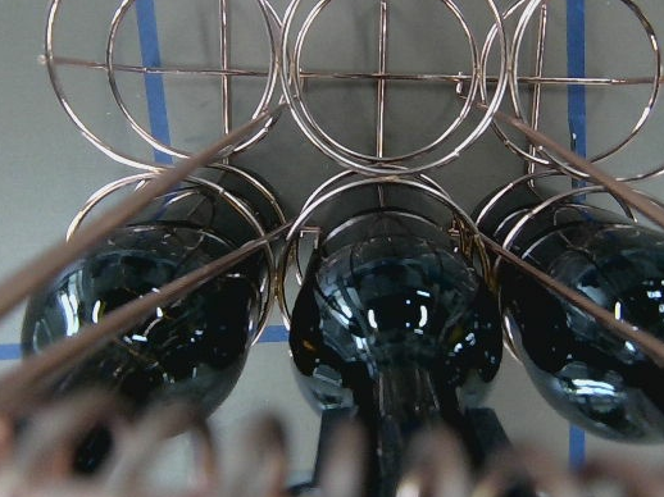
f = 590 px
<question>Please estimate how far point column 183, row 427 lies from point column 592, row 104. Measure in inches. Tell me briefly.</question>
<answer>About 10.8 in, straight-line.</answer>
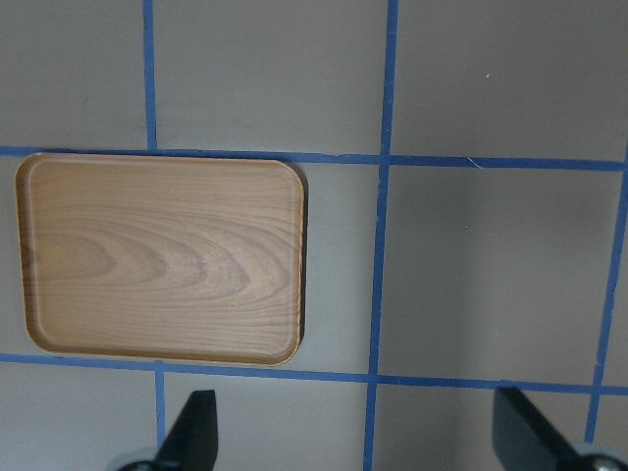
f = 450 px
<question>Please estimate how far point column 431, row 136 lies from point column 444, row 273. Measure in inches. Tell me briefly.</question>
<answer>About 5.6 in, straight-line.</answer>
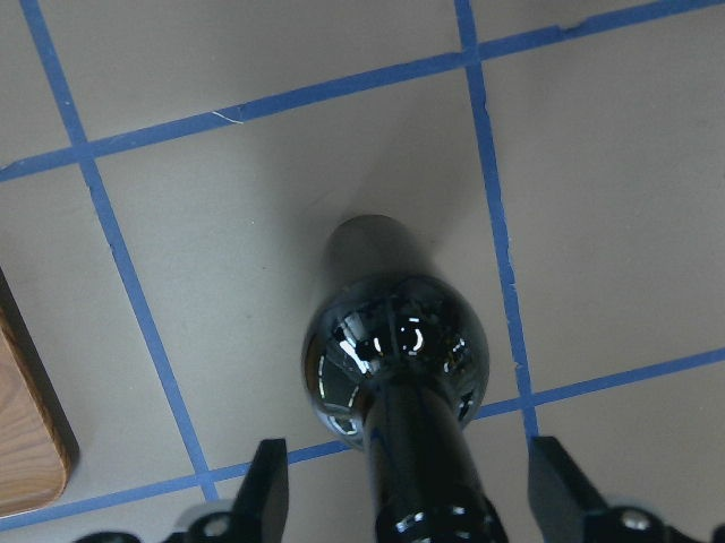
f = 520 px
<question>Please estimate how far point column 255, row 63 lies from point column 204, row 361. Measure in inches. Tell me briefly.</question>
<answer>About 7.7 in, straight-line.</answer>
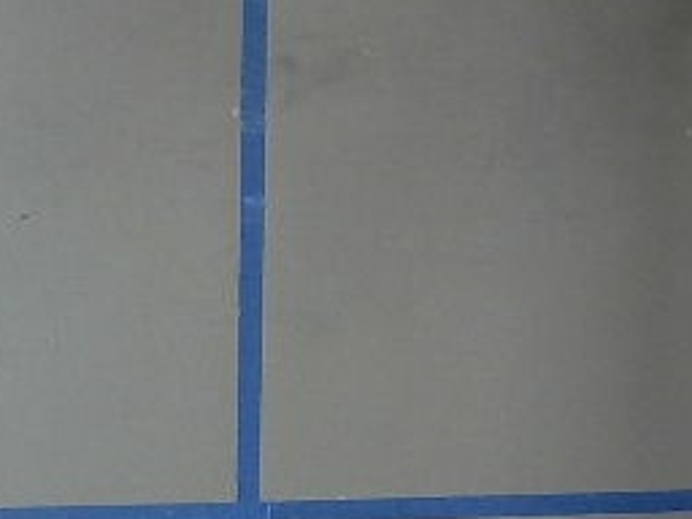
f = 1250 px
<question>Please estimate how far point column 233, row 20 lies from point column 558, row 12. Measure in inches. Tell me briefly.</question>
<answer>About 5.2 in, straight-line.</answer>
